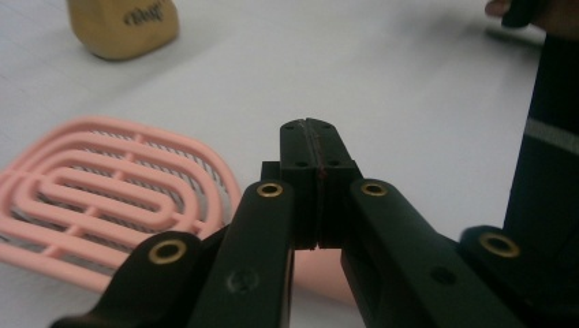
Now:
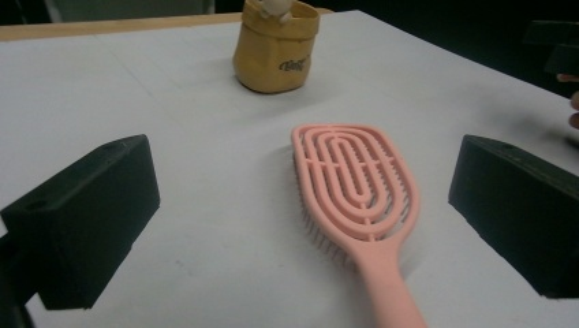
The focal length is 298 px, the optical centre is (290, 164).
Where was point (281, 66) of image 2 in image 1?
[127, 19]
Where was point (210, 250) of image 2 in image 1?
[29, 296]
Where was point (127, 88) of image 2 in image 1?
out of view
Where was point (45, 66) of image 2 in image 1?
out of view
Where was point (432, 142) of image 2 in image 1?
[335, 72]
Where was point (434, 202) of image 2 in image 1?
hidden
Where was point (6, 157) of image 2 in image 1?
out of view
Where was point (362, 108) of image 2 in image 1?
[251, 49]
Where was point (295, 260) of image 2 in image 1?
hidden
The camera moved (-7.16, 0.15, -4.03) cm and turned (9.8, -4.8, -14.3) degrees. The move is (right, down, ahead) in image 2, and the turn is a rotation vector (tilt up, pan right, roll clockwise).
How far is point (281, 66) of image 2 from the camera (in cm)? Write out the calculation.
Match in image 1: (127, 19)
Lens distortion: small
Without the rotation = (127, 19) rotated by (-9.8, 4.8, 14.3) degrees = (198, 53)
Disparity in x = 198 − 281 = -83 px
Pixels from centre = 198 − 290 = -92 px
Depth = (focal length × move right − pixels from centre × move ahead) ÷ disparity = (298 × (-7.16) − (-92) × (-4.03)) ÷ (-83) = (-2133.68 − 370.76) ÷ (-83) = -2504.44 ÷ (-83) = 30.2 cm
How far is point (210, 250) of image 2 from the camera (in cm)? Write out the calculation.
Match in image 1: (29, 296)
Lens distortion: small
Without the rotation = (29, 296) rotated by (-9.8, 4.8, 14.3) degrees = (24, 281)
Disparity in x = 24 − 210 = -186 px
Pixels from centre = 24 − 290 = -266 px
Depth = (focal length × move right − pixels from centre × move ahead) ÷ disparity = (298 × (-7.16) − (-266) × (-4.03)) ÷ (-186) = (-2133.68 − 1071.98) ÷ (-186) = -3205.66 ÷ (-186) = 17.2 cm
